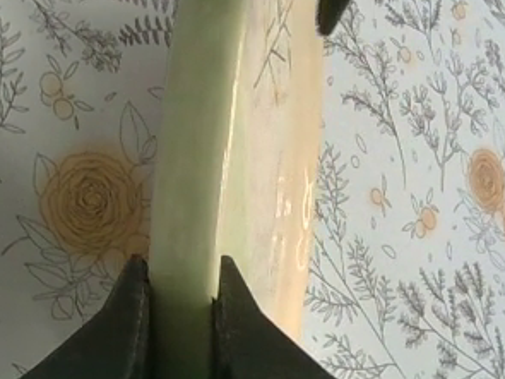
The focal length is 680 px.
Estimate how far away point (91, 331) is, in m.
0.10
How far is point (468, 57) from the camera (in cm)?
41.8
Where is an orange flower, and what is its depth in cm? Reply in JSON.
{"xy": [487, 168], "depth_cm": 41.2}
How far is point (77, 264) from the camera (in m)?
0.26
